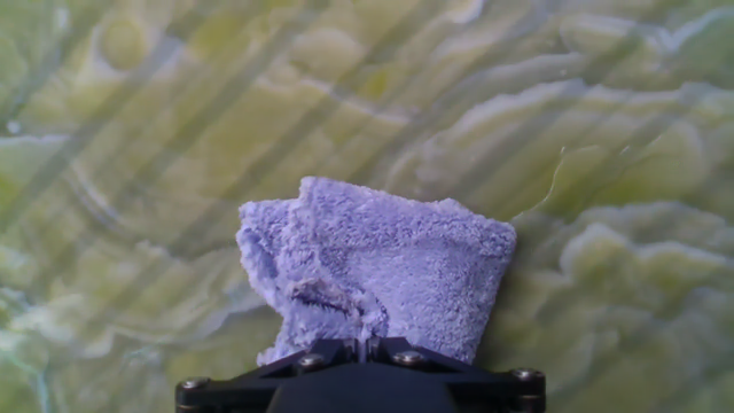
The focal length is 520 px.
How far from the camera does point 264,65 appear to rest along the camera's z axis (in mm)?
251

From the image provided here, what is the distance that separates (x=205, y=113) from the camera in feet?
0.842
